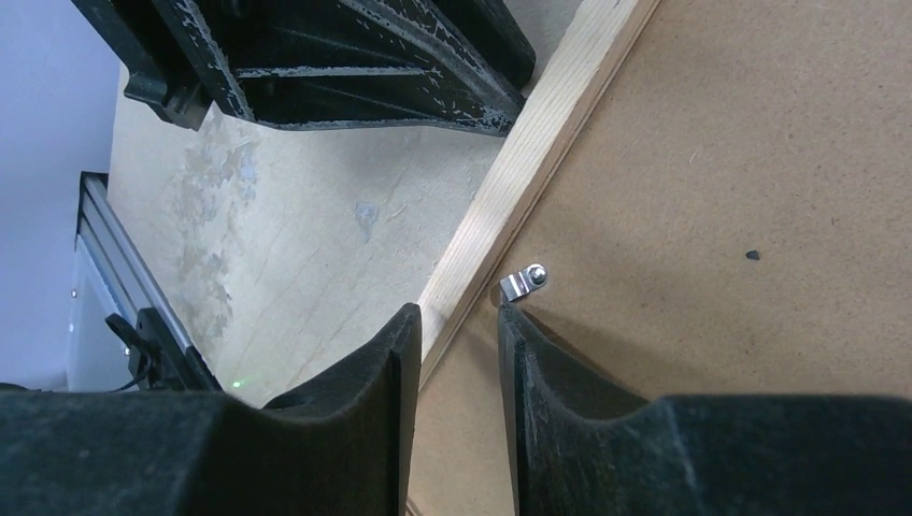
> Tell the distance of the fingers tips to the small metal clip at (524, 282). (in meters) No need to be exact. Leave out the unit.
0.02
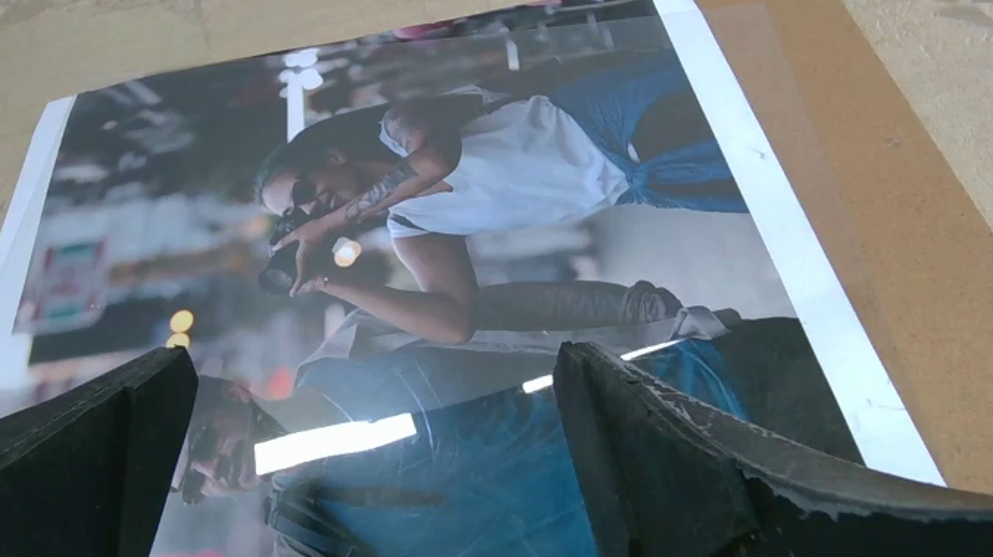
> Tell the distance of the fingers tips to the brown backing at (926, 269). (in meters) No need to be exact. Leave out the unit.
0.17
